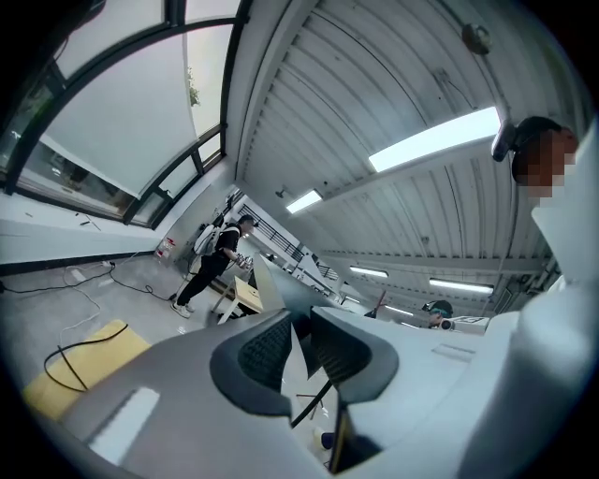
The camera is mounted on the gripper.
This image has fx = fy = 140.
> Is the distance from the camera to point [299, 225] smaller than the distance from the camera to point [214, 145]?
No.
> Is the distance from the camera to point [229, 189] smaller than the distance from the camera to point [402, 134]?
No.
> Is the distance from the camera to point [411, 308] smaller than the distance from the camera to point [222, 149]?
No.
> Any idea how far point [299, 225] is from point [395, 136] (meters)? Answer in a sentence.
They're about 3.60 metres apart.
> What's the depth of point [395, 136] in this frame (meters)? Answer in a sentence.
I'd say 1.12 metres.
